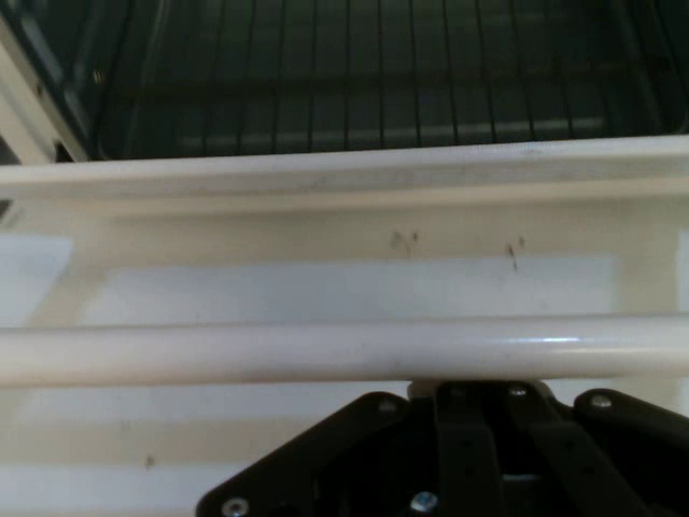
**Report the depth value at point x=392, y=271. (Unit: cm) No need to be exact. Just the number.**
41

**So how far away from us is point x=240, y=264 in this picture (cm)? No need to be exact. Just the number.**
42

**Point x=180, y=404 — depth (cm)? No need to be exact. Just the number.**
38

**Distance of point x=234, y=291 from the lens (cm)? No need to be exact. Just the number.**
41

